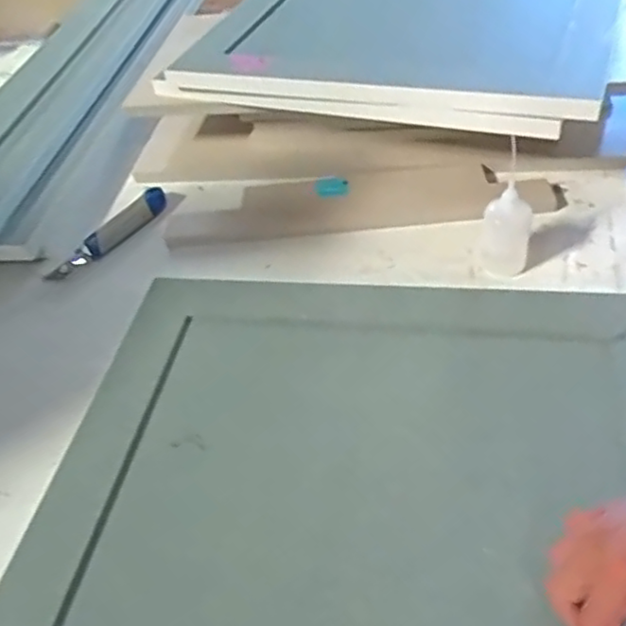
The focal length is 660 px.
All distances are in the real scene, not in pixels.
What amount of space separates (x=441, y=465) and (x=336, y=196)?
16.79 inches

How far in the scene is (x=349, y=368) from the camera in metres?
0.640

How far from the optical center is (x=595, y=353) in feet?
2.066

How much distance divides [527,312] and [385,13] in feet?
2.189

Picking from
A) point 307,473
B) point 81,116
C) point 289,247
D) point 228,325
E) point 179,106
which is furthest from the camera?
point 81,116

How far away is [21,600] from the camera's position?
0.510 m

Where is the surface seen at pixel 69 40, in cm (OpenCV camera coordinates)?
(-44.6, -50.0, 121.8)

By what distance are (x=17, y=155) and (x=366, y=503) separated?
2.288 feet

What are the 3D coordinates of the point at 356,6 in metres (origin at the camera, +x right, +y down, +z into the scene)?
(0.072, -0.502, 1.087)

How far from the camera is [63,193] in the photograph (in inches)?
36.33

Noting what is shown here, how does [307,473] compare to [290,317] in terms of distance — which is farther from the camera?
[290,317]

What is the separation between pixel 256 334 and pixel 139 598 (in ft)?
0.909

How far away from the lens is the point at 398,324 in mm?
692

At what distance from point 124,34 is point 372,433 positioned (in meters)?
1.013

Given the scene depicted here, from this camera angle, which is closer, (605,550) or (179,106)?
(605,550)

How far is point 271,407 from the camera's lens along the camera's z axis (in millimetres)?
616

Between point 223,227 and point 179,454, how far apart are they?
354 mm

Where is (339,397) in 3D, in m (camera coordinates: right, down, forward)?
(0.025, 0.079, 0.618)

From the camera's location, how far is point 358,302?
730mm

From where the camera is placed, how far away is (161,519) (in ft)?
1.799

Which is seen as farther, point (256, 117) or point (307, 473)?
point (256, 117)

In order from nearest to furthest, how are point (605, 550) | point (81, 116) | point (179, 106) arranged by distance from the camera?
point (605, 550)
point (179, 106)
point (81, 116)

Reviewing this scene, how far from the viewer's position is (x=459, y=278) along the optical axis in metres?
0.752
